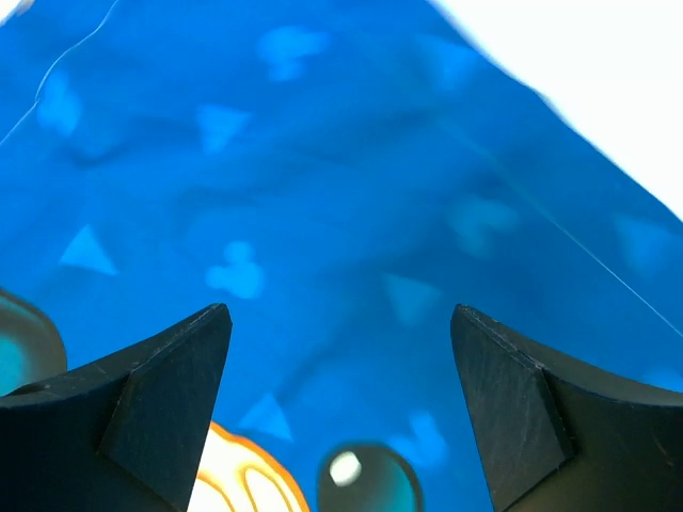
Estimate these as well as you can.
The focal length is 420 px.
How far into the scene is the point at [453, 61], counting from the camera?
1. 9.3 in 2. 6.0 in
1
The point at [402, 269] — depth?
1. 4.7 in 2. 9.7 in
2
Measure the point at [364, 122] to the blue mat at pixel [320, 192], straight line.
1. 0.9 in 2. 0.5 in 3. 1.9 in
3
